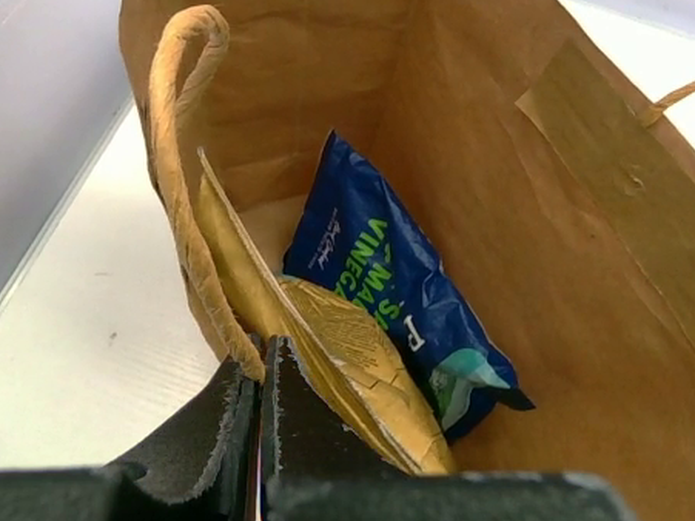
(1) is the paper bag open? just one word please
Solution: yes
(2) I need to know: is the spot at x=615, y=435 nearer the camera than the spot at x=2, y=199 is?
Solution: Yes
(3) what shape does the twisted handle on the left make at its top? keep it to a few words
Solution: a narrow curved loop
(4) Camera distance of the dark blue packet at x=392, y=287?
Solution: 362 millimetres
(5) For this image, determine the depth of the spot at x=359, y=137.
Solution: 385 millimetres
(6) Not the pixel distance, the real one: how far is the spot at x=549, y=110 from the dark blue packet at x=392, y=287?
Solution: 142 millimetres
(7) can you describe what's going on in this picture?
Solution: a gripper with dark, worn-looking jaws is at the edge of an open brown paper bag with twisted handles. inside the bag there's a dark blue packet with green lettering and a crinkled gold-coloured item. the bag is sitting on a white surface.
